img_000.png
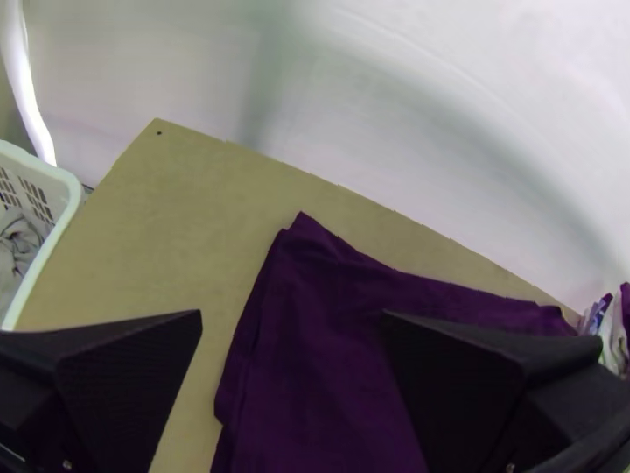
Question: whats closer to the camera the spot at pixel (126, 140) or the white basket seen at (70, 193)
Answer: white basket seen at (70, 193)

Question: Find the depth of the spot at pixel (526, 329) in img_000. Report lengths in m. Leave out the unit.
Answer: 0.375

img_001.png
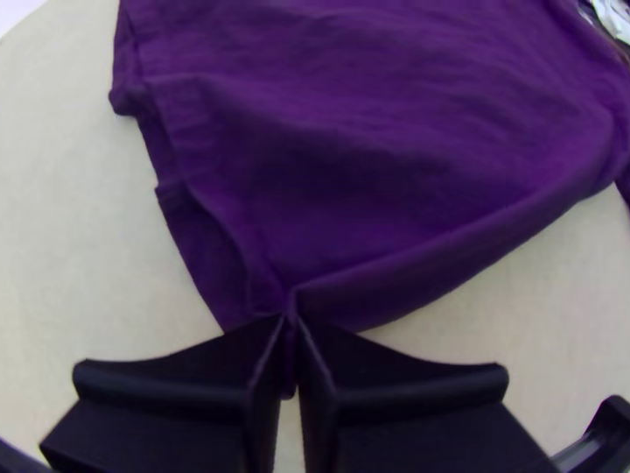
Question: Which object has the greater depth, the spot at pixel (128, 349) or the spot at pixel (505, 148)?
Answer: spot at pixel (505, 148)

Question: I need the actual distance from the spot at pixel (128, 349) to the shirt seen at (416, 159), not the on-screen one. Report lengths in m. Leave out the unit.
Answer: 0.159

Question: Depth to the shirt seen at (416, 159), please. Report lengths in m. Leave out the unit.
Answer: 0.128

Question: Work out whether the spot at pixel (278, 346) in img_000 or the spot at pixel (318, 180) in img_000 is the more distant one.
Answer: spot at pixel (318, 180) in img_000

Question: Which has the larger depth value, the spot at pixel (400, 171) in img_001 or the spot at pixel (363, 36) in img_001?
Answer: spot at pixel (363, 36) in img_001

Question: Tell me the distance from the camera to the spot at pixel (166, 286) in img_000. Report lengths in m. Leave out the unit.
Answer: 0.264

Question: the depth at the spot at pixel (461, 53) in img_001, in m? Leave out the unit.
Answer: 0.152

